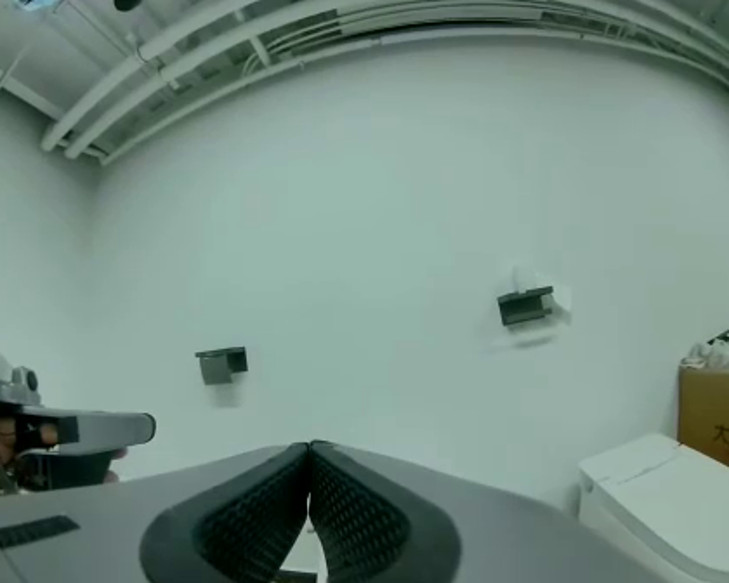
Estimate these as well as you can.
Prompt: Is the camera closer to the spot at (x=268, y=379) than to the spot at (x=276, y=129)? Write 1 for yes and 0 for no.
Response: 1

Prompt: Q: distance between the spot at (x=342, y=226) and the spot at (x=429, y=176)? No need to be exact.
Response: ~16 inches

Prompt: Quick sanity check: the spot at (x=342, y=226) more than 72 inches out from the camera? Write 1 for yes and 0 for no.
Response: 0

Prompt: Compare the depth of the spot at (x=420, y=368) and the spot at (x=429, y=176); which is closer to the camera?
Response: the spot at (x=420, y=368)

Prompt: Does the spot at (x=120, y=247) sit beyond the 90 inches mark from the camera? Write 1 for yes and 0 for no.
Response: 0

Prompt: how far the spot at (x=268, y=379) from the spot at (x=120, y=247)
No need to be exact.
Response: ~49 inches

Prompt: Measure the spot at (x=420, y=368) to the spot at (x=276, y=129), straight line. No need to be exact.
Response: ~50 inches

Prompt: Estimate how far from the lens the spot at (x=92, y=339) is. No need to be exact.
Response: ~41 inches

